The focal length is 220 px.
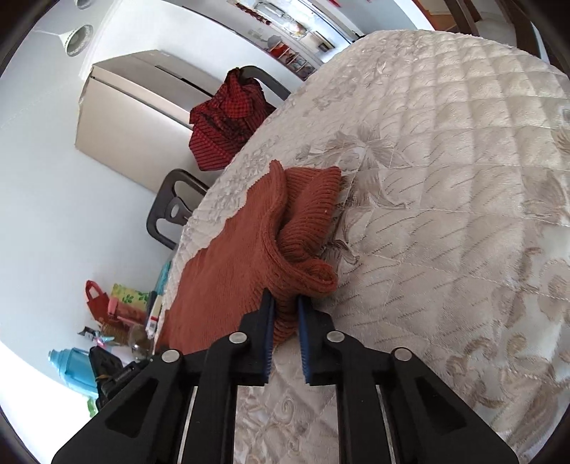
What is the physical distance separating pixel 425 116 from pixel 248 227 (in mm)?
192

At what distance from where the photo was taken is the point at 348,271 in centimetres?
12.1

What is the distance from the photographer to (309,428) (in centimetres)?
8.6

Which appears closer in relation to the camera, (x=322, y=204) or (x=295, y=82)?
(x=322, y=204)

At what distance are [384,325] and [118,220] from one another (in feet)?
4.374

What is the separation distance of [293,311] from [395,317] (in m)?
0.055

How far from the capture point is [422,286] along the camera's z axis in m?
0.082

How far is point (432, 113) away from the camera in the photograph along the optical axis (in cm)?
10.8

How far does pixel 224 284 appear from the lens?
20.5 centimetres

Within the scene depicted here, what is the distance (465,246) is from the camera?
0.071 meters

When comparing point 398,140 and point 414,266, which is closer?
point 414,266

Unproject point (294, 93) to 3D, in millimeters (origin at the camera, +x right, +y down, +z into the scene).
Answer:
(25, -337, 422)

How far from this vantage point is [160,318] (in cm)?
50.0

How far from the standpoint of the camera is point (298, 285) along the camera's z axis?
11.1 cm

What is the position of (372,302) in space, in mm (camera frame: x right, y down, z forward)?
(44, 30, 100)

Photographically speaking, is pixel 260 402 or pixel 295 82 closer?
pixel 260 402

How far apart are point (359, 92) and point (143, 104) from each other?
1139mm
